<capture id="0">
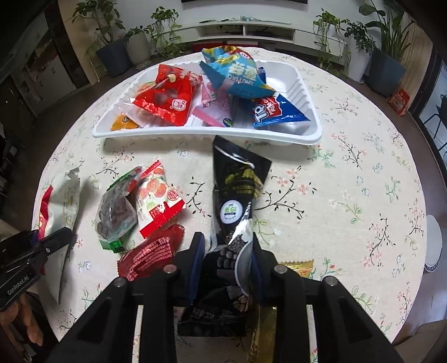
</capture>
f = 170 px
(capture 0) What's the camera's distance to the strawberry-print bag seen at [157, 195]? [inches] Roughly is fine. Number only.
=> 5
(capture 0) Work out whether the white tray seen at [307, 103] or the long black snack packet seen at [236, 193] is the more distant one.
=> white tray
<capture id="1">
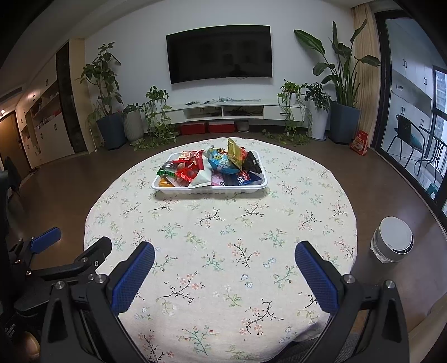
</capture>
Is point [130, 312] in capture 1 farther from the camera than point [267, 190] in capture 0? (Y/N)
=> Y
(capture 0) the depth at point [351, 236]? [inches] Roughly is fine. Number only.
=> 5
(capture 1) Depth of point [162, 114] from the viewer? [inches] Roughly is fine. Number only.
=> 74
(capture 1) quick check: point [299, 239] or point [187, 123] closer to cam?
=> point [299, 239]
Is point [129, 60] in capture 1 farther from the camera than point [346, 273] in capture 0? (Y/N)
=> Y
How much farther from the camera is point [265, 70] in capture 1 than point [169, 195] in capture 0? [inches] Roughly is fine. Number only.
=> 63
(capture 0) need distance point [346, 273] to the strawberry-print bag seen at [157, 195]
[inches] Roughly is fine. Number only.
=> 7
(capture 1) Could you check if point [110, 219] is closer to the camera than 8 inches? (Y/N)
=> N
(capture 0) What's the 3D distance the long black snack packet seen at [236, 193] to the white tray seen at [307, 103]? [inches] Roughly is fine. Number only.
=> 6
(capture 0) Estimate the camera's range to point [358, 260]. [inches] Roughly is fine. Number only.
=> 4
